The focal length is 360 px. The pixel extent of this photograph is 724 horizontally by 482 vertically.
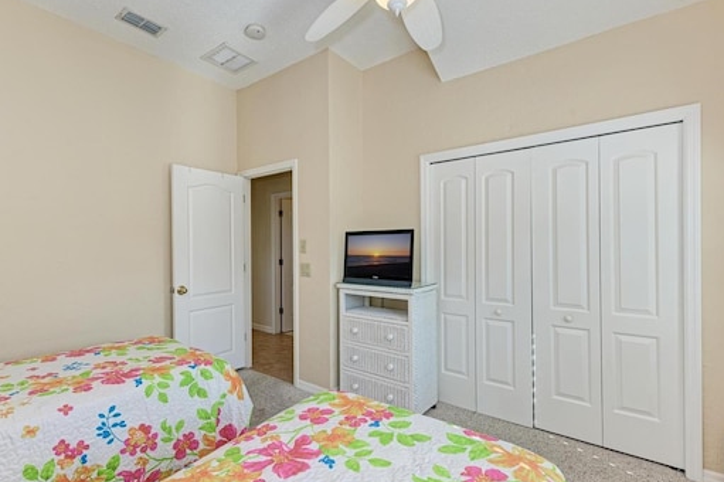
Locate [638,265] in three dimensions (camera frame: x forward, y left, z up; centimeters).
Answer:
(228, -158, -15)

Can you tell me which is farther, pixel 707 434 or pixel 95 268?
pixel 95 268

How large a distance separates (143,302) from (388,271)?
6.47 feet

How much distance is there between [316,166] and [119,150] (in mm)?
1541

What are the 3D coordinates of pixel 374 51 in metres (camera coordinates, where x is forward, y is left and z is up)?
(3.07, -0.09, 1.57)

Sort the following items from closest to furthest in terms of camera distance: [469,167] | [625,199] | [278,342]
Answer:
[625,199]
[469,167]
[278,342]

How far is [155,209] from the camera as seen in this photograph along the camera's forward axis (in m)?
2.88

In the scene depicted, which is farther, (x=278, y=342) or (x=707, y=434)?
(x=278, y=342)

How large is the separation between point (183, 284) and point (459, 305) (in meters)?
2.26

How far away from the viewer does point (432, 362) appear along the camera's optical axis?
2.83m

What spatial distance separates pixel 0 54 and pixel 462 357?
3.73 m

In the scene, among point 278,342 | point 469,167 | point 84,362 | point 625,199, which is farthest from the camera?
point 278,342

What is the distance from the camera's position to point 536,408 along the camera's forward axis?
2556 millimetres

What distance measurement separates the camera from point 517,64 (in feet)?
8.70

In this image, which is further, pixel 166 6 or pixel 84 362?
pixel 166 6

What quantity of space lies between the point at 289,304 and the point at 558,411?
12.0ft

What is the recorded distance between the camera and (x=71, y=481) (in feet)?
4.15

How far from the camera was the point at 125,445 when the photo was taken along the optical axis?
143 centimetres

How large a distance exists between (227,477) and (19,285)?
87.1 inches

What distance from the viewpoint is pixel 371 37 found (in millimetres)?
2874

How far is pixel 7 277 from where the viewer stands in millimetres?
2090

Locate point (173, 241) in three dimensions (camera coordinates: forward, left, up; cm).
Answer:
(292, 160, -1)

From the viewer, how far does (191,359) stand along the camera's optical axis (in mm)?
1884
